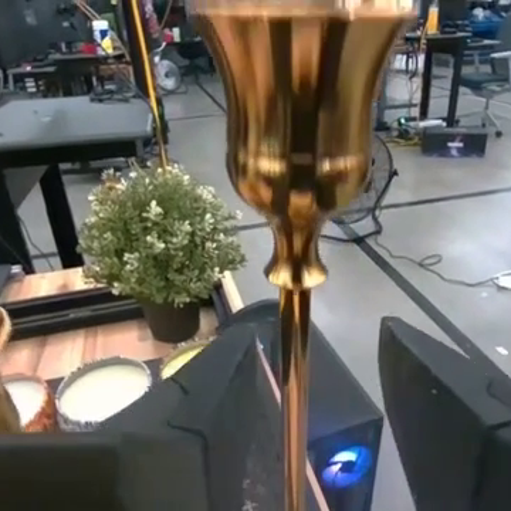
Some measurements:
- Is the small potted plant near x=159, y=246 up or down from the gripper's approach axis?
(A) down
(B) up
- A
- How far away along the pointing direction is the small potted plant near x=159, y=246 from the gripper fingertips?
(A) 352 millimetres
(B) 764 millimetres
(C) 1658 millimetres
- A
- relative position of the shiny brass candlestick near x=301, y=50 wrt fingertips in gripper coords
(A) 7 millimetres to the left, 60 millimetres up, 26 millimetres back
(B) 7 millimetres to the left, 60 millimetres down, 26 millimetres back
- A
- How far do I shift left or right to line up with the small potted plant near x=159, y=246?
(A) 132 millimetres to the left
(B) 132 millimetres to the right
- A
